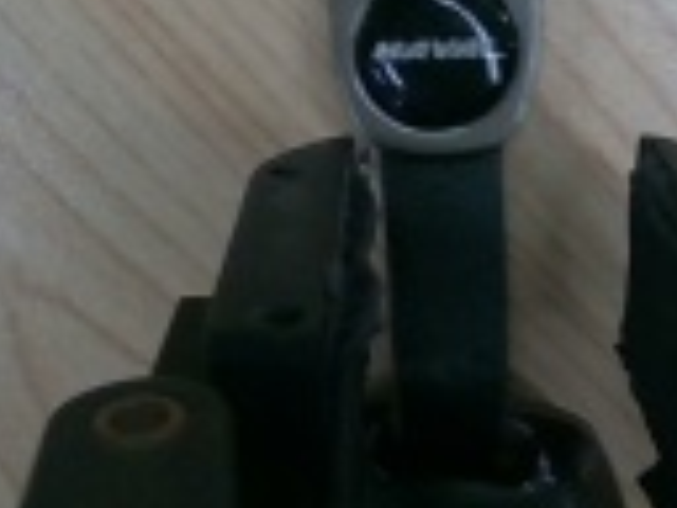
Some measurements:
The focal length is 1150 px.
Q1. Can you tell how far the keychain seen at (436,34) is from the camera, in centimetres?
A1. 10.9 centimetres from the camera.

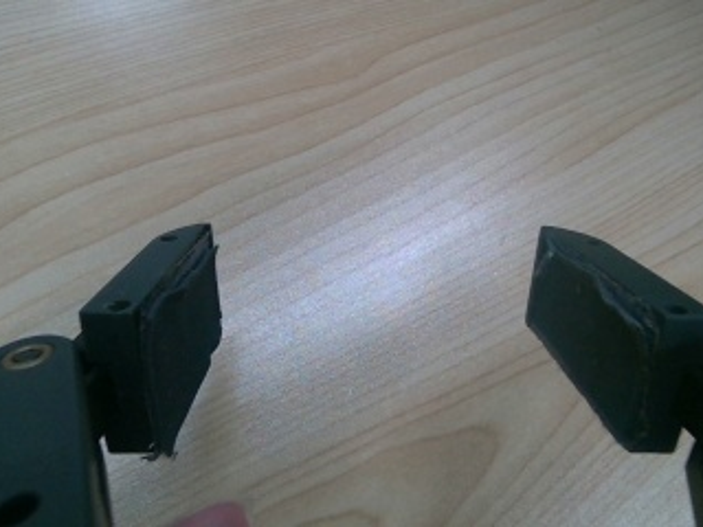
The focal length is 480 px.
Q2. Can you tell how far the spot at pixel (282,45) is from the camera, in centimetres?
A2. 17.6 centimetres from the camera.

